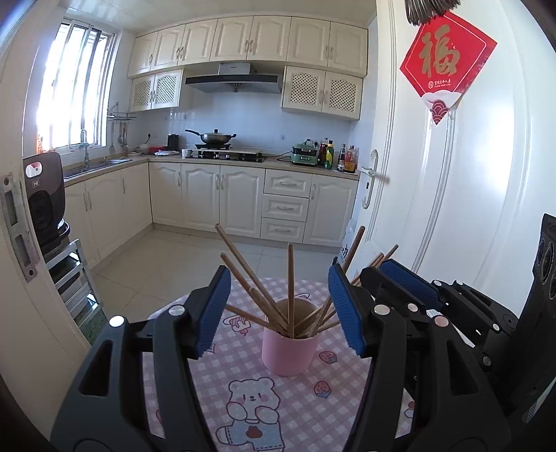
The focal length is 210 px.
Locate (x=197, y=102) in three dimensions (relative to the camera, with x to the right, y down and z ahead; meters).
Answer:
(-0.947, -1.283, 2.089)

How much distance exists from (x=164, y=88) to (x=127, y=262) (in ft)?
5.897

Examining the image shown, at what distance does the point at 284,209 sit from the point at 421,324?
183.5 centimetres

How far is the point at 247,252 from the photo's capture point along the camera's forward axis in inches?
74.00

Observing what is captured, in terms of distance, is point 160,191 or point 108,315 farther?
point 160,191

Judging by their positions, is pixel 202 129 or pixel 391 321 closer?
pixel 391 321

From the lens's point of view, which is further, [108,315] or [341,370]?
[108,315]

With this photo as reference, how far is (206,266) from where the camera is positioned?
1614 mm

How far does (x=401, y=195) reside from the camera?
62.5cm

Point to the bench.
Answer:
(306, 410)

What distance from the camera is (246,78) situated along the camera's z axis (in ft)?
5.270

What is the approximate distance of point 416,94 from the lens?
1.652ft

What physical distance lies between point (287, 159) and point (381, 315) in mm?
2144

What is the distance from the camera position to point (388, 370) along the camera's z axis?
0.045 meters

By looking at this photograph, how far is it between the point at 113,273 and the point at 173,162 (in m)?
1.135

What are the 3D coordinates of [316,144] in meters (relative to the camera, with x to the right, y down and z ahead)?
(0.387, -0.745, 2.182)

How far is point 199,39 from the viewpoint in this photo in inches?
58.95

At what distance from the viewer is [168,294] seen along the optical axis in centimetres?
124.2
